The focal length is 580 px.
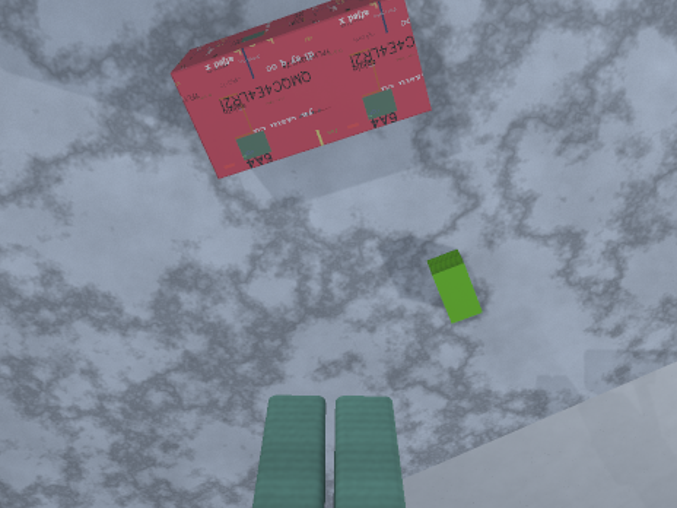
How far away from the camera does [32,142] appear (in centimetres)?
33.6

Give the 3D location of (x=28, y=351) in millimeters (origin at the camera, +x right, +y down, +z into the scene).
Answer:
(-216, 68, 410)

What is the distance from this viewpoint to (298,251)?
382mm

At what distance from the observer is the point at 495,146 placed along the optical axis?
35.3cm

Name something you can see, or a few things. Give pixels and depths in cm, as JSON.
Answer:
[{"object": "block", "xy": [454, 286], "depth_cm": 38.0}, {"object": "box", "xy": [304, 81], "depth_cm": 27.0}]

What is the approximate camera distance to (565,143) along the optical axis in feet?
1.16

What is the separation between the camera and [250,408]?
0.45 meters

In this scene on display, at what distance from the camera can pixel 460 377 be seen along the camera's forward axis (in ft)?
1.46

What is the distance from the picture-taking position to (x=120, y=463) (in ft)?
1.54

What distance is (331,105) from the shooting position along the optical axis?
0.909 ft
